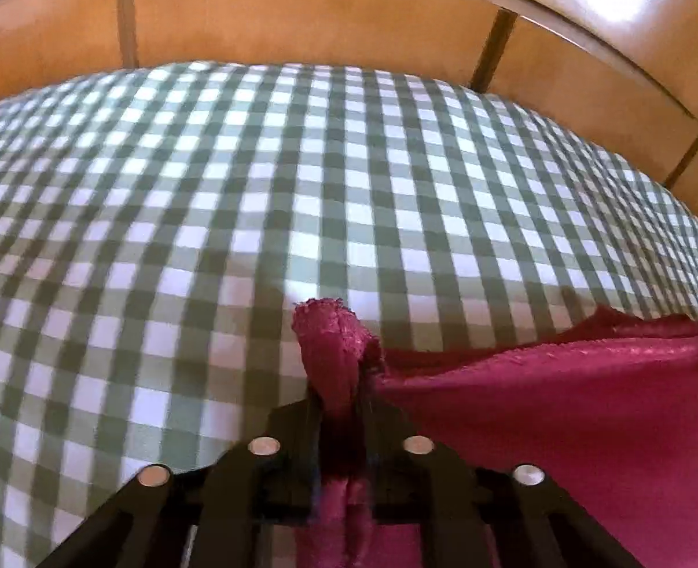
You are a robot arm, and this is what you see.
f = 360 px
- which one is more distant the point at 398,230 or the point at 225,273
- the point at 398,230
- How far does the checked bed near 165,222 lie from the point of view of this shot? Round it.
- ~17 cm
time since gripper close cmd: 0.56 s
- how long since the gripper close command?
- 0.56 s
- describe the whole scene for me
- A dark gripper with pale round dots on its fingers is at the bottom of the view, with a bunched-up bit of dark pink fabric between the fingers. The fabric spreads out to the right over a green and white checked surface. Brown panels with darker strips run along the top.
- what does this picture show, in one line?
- A gripper's fingers around a fold of magenta cloth, over a checked cloth surface with brown panelling behind it.
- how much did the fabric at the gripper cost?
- can't tell from a photo
